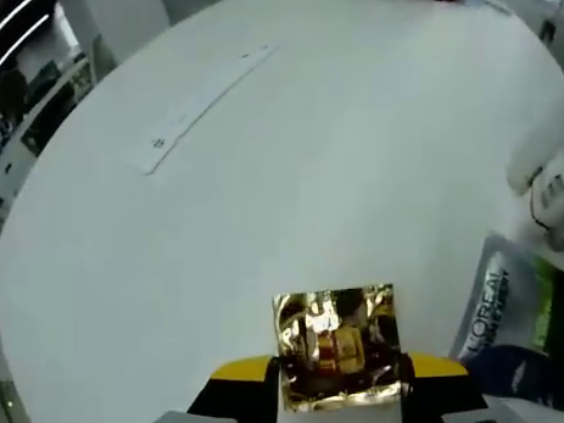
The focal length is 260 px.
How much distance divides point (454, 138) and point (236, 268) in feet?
0.768

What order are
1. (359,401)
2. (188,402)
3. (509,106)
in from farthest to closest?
(509,106)
(188,402)
(359,401)

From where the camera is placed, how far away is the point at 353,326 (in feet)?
0.366

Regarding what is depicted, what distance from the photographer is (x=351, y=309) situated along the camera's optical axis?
116 millimetres

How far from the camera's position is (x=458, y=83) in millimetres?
254

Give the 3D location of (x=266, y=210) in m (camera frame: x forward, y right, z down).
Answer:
(0.206, -0.013, -0.001)

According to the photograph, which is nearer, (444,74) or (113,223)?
(113,223)

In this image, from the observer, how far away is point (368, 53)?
0.313 meters

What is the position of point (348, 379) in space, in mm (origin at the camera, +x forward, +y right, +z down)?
(100, 29, 79)

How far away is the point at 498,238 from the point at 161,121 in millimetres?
404

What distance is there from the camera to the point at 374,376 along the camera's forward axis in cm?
9.8

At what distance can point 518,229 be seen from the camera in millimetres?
148

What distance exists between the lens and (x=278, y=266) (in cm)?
18.0

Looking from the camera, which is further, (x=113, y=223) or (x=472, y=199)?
(x=113, y=223)

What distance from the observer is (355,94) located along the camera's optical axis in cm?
26.1

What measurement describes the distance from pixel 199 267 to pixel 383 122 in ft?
0.699

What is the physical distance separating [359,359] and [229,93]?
0.322 meters

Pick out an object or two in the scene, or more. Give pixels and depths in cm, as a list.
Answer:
- long white strip [202,105]: 30.9 cm
